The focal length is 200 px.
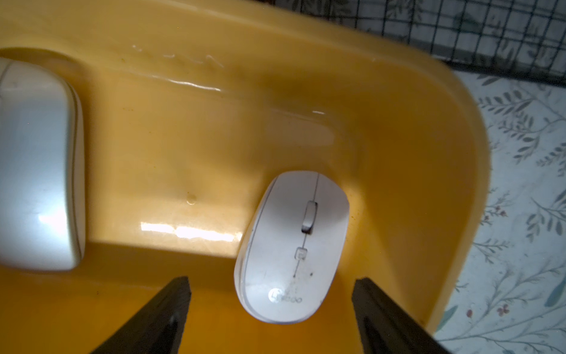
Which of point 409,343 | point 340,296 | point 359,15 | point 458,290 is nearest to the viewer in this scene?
point 409,343

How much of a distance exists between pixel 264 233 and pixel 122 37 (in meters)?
0.11

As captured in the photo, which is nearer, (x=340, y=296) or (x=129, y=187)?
(x=129, y=187)

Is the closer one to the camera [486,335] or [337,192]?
[337,192]

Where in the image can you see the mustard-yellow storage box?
(432, 152)

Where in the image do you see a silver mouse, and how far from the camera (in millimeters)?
(34, 167), 89 millimeters

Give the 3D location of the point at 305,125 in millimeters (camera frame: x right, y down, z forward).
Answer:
(14, -30, 127)

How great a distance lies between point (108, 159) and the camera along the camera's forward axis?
11.6 centimetres

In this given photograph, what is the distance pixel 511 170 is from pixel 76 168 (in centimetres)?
28.7

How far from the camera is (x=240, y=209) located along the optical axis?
0.449 ft

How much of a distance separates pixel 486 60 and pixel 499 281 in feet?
0.57

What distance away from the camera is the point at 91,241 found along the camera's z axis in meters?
0.13

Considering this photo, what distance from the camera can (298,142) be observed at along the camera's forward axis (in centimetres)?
13.0

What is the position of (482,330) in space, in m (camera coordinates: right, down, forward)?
(0.186, 0.133, 0.201)

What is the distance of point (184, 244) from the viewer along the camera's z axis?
5.41 inches

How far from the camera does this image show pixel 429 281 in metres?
0.10

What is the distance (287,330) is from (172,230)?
0.327 ft

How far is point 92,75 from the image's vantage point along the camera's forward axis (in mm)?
103

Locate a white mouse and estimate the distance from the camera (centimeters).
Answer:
(294, 245), 12.4 centimeters

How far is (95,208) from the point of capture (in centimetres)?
12.2
